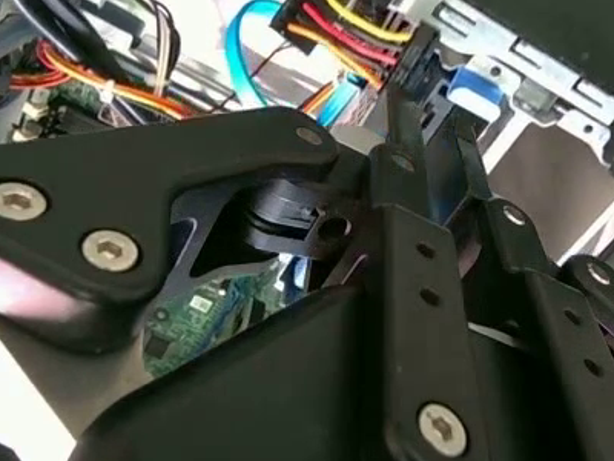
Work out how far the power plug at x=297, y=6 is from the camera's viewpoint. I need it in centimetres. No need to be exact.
about 18 centimeters
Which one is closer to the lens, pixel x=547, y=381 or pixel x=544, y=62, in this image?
pixel x=547, y=381
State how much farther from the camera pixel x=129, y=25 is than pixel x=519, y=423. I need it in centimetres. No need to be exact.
about 25 centimeters
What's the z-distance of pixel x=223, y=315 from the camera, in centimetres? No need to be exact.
about 42 centimeters
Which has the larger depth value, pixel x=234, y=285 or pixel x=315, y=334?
pixel x=234, y=285
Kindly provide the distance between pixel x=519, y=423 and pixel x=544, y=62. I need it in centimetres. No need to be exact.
about 11 centimeters
